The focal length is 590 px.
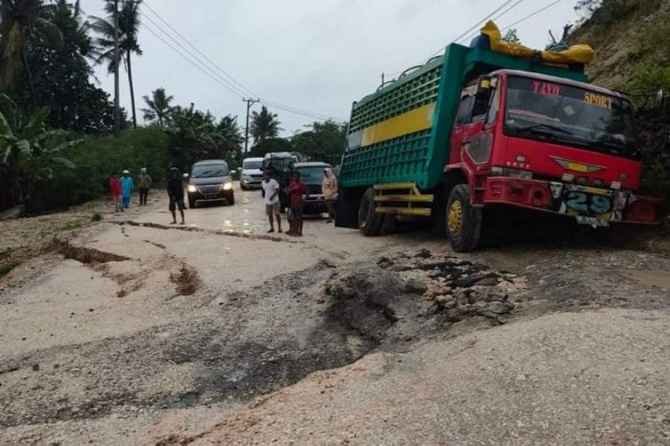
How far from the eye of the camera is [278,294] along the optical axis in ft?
24.5

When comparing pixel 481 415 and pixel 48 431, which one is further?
pixel 48 431

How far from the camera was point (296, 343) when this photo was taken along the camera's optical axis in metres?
5.77

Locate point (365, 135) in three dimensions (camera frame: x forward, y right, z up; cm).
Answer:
(1312, 68, 196)

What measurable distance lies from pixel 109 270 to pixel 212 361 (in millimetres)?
5215

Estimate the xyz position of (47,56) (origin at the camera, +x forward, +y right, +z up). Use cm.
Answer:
(4319, -2112, 1224)

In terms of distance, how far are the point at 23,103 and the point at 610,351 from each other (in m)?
45.2

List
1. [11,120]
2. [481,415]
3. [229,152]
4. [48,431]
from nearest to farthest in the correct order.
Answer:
[481,415]
[48,431]
[11,120]
[229,152]

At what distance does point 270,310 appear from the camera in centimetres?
691

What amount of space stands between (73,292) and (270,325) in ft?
12.6

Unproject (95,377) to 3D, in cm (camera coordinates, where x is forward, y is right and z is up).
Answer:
(516, -210, -136)

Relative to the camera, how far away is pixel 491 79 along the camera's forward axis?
7.74 metres

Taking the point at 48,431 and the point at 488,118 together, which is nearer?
the point at 48,431

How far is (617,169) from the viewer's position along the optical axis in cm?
754

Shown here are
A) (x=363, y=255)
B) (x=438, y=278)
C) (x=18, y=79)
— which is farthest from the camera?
(x=18, y=79)

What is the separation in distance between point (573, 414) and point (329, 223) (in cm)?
1317

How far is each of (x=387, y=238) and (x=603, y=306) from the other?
706 cm

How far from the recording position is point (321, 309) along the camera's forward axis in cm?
671

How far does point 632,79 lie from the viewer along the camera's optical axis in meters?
11.0

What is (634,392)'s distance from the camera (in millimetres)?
3359

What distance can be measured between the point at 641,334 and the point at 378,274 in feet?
11.2

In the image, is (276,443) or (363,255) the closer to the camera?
(276,443)

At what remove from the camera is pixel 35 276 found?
10109 mm
